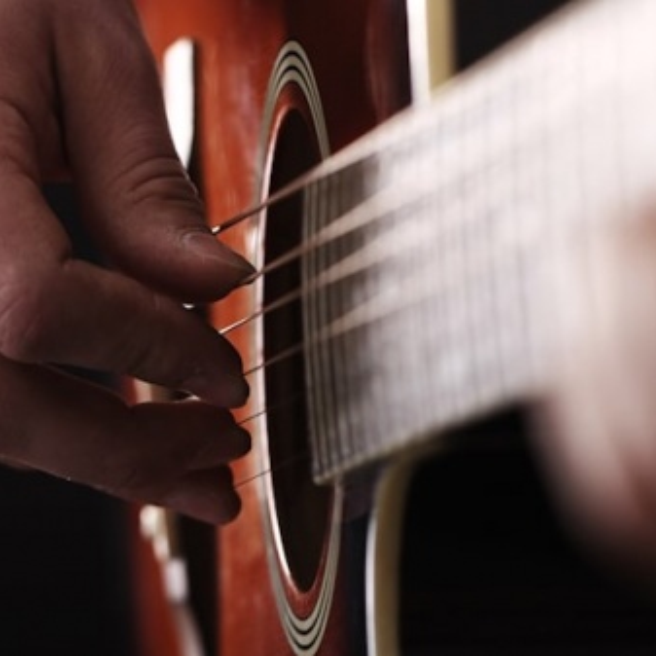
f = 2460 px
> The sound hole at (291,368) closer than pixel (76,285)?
No.
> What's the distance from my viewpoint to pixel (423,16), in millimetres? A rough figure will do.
Close to 499 millimetres.
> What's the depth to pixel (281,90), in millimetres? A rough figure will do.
That's 534 millimetres.
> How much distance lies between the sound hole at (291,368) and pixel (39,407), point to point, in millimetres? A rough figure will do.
Around 64 millimetres, point to point.
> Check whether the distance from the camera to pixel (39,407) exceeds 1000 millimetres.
No.
